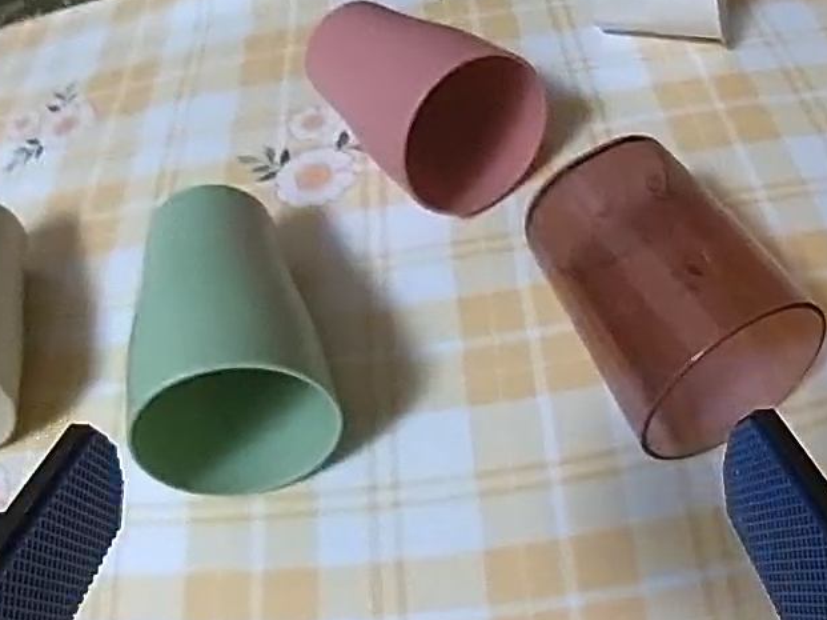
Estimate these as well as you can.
(1) Which side of the brown cup located at column 698, row 334 do I nudge, left or right, so it ends up closer to the middle of the image?
Solution: right
(2) Using screen coordinates where y increases downward, is the dy needed to move a cursor from the green cup located at column 232, row 406 to the pink cup located at column 373, row 63 negative or positive?
Solution: negative
(3) If I crop a thin strip at a time from the left side, which of the brown cup located at column 698, row 334 or the green cup located at column 232, row 406 stays in the picture longer?
Solution: the brown cup
(4) If you're looking at the green cup located at column 232, row 406 in the image and want to look at the pink cup located at column 373, row 63 next, which way do you shift your gaze, left or right?
Solution: right
